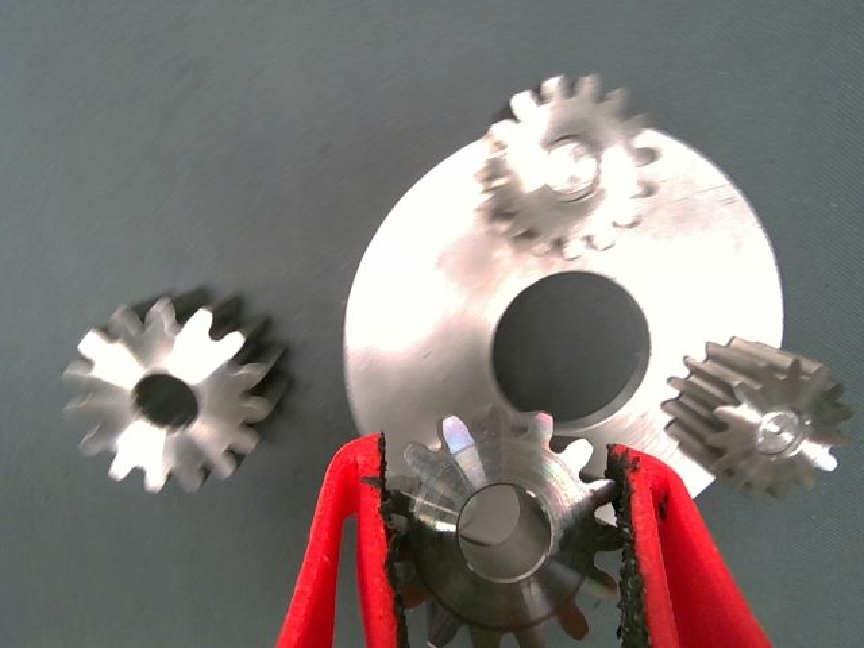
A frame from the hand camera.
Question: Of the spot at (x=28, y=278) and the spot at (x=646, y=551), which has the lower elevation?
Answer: the spot at (x=28, y=278)

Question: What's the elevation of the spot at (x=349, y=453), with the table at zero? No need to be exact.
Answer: 3 inches

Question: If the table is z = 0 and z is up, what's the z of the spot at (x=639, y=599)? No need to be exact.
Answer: 4 inches

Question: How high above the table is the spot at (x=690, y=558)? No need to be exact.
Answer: 4 inches

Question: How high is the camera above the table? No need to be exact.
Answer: 6 inches

